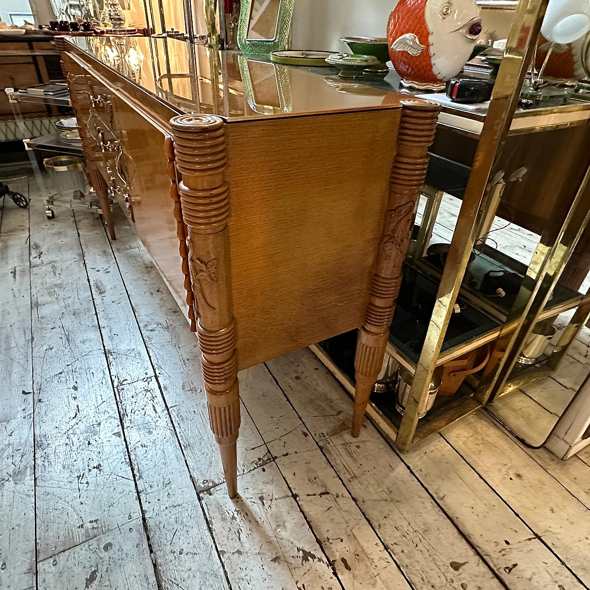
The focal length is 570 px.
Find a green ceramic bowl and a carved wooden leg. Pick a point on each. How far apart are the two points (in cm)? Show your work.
Green ceramic bowl: pixel (368, 47), depth ≈ 183.1 cm
Carved wooden leg: pixel (211, 271), depth ≈ 127.8 cm
Offset in the image plane ≈ 85.5 cm
Depth offset = 183.1 − 127.8 = 55.3 cm
Straight-line distance = √(offset in the image plane² + depth offset²) = √(85.5² + 55.3²) = 101.8 cm
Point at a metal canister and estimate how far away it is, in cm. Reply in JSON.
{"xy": [408, 386], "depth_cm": 187.9}
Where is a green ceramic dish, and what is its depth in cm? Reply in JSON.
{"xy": [301, 58], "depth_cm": 199.5}
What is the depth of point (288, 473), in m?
1.823
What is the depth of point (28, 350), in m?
2.242
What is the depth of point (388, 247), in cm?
152.8
